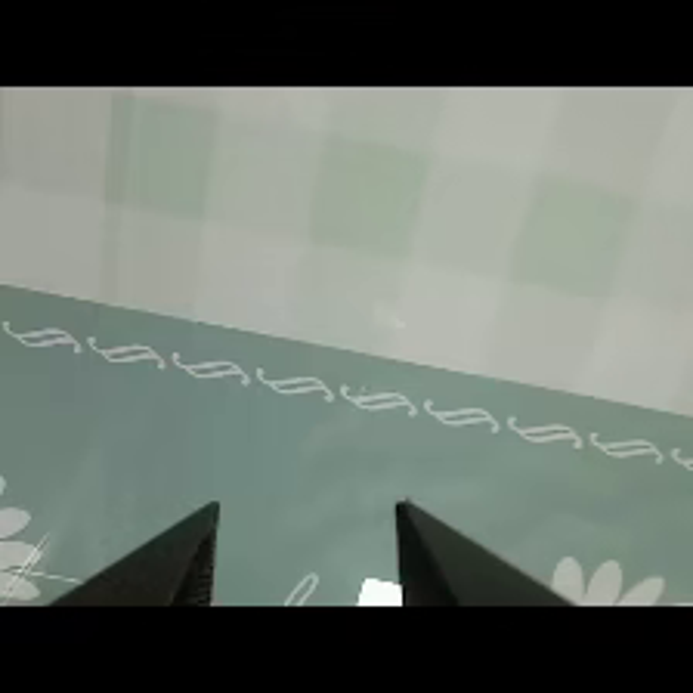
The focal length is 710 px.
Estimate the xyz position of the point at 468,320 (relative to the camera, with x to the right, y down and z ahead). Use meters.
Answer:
(0.067, -0.026, 0.282)

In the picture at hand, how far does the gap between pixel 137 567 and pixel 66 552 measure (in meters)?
0.20

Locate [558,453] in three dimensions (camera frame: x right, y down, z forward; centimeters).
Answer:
(10.9, 2.9, 30.0)

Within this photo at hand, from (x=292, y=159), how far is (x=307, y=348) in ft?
0.24

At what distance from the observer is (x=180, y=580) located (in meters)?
0.15

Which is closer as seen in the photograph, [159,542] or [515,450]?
[159,542]

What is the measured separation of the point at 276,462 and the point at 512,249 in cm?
13.0

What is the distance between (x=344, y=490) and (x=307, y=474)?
0.02 meters

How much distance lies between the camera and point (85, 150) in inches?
10.52

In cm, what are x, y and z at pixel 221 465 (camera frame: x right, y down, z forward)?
(-3.5, 3.5, 30.9)

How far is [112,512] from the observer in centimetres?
31.9

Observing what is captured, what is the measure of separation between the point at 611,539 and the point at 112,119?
0.27 metres

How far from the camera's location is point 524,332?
0.927ft

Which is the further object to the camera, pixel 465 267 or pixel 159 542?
pixel 465 267

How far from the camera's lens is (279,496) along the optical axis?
0.31m

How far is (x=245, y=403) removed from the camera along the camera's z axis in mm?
299

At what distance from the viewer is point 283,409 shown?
299mm

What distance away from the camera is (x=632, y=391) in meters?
0.29

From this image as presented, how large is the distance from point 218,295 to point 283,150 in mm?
61

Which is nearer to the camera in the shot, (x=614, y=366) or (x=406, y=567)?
(x=406, y=567)

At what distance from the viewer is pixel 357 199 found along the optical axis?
26.8 cm
